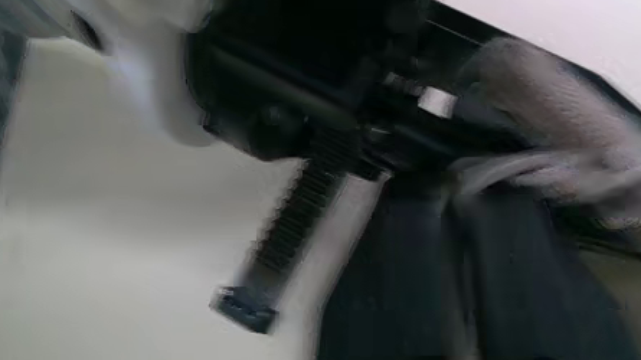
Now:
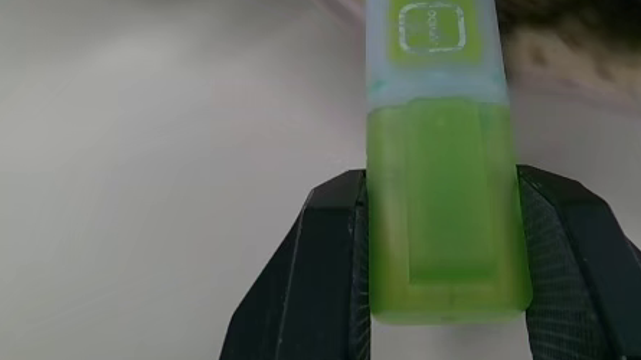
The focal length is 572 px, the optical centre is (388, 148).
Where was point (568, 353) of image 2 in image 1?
on the gripper
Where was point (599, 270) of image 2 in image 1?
on the gripper
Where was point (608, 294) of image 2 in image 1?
on the gripper
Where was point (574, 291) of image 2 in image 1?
on the gripper
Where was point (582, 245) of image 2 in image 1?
on the gripper
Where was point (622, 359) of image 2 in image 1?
on the gripper
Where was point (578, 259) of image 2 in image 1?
on the gripper
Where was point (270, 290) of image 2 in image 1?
on the gripper
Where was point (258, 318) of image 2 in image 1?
on the gripper
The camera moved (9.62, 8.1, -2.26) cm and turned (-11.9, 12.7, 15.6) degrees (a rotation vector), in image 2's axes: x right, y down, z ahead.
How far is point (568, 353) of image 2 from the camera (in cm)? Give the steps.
Same point in image 1: it moves with the camera, so can't triangulate
Depth ≈ 6.8 cm
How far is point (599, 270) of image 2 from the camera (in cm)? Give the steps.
Same point in image 1: it moves with the camera, so can't triangulate
Depth ≈ 6.5 cm
